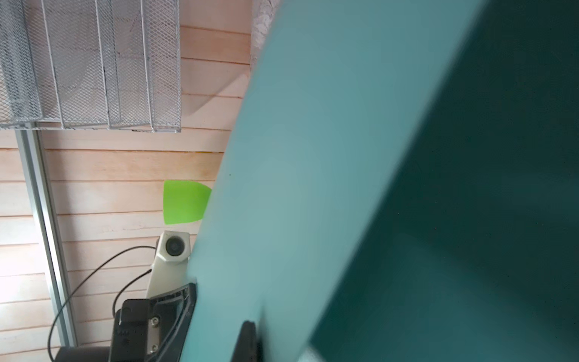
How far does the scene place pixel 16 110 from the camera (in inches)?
15.38

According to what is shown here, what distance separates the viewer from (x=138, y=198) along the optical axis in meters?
0.555

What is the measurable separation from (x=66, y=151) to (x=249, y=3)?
482 millimetres

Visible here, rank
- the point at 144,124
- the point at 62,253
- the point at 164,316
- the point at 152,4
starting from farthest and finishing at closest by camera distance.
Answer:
the point at 62,253 > the point at 144,124 > the point at 152,4 > the point at 164,316

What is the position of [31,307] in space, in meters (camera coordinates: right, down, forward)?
(-0.628, 0.289, 0.527)

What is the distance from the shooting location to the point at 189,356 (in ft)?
0.550

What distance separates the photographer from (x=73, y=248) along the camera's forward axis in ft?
1.735

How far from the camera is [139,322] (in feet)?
0.700

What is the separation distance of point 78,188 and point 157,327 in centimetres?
46.9

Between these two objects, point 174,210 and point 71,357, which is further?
point 174,210

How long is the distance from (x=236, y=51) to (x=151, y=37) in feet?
0.608

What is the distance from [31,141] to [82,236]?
22.1cm

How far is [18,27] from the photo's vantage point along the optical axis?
375 millimetres

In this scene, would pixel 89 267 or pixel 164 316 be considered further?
pixel 89 267

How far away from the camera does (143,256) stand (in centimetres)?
59.4

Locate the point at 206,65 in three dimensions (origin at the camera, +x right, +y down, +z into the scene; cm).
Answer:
(-18.0, -23.1, 53.4)

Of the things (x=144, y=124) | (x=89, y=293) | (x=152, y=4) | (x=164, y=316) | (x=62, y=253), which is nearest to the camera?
(x=164, y=316)

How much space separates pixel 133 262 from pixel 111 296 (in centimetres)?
10.8

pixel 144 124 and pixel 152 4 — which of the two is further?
pixel 144 124

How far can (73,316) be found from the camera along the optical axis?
0.564 m

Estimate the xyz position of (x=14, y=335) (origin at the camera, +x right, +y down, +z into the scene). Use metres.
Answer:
(-0.683, 0.362, 0.528)

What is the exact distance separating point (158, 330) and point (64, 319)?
1.865ft

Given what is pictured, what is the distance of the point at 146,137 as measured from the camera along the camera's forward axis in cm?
52.8
